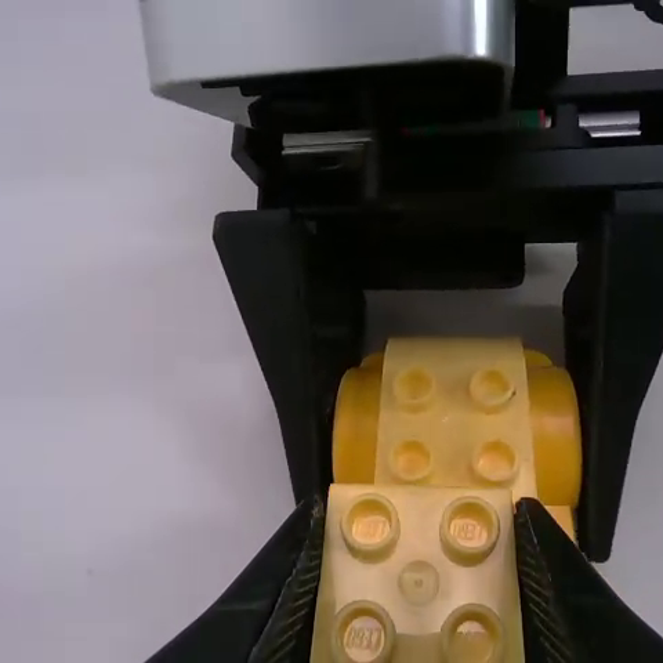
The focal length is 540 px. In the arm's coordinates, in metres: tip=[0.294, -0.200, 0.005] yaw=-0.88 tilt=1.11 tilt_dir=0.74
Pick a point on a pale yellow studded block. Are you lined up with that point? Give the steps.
Pale yellow studded block: pixel (420, 582)
Spot straight below the gripper: (410, 532)
Error right in the picture ≈ 0.002 m
Error up in the picture ≈ -0.009 m
Picture right, in the arm's axes = (cos(yaw), sin(yaw)) = (cos(-0.88), sin(-0.88)) = (0.637, -0.771)
Picture up, in the arm's axes = (-sin(yaw), cos(yaw)) = (0.771, 0.637)
Move = error right × picture right + error up × picture up = 0.002 × (0.637, -0.771) + (-0.009) × (0.771, 0.637) = (-0.006, -0.007) m
New position = tip + move = (0.294, -0.200) + (-0.006, -0.007) = (0.288, -0.207) m
Distance to move = √((-0.006)² + (-0.007)²) = 0.009 m
Lined up (within 0.02 m)? 0.009 < 0.02, so yes
